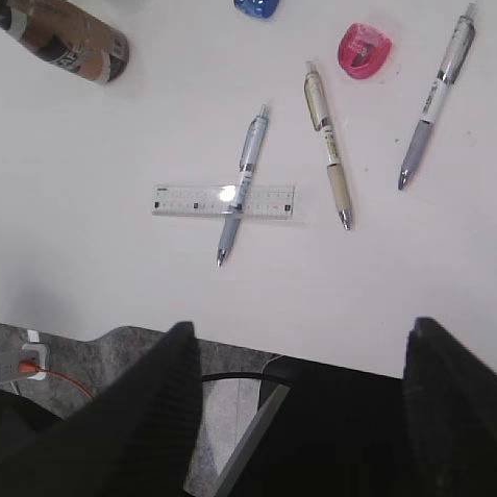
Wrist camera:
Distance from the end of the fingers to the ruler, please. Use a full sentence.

The separation between the fingertips and the ruler measures 12.7 inches.

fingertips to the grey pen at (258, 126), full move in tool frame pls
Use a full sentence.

It's 1.2 inches to the left, 1.3 inches down and 13.9 inches forward in the gripper's frame.

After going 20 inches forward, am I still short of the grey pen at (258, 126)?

no

